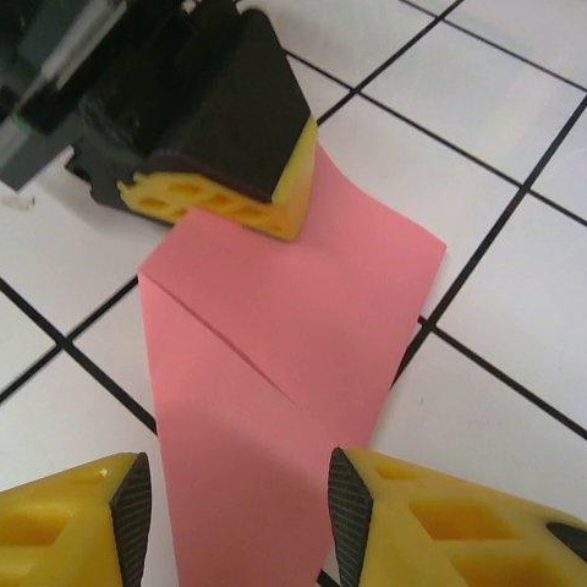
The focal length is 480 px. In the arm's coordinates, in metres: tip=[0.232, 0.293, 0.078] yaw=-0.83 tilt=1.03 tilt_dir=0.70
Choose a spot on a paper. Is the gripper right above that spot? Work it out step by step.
Paper: at (262, 287)
Spot straight below the gripper: (224, 524)
Gap right in the image ≈ 0.013 m
Gap up in the image ≈ 0.080 m
Image right, in the arm's axes = (cos(yaw), sin(yaw)) = (cos(-0.83), sin(-0.83)) = (0.675, -0.738)
Image up, in the arm's axes = (-sin(yaw), cos(yaw)) = (0.738, 0.675)
Move = gap right × image right + gap up × image up = 0.013 × (0.675, -0.738) + 0.080 × (0.738, 0.675) = (0.068, 0.044) m
New position = tip + move = (0.232, 0.293) + (0.068, 0.044) = (0.300, 0.337) m
Length of the move = √(0.068² + 0.044²) = 0.081 m
Lined up (within 0.02 m)? 0.081 ≥ 0.02, so no
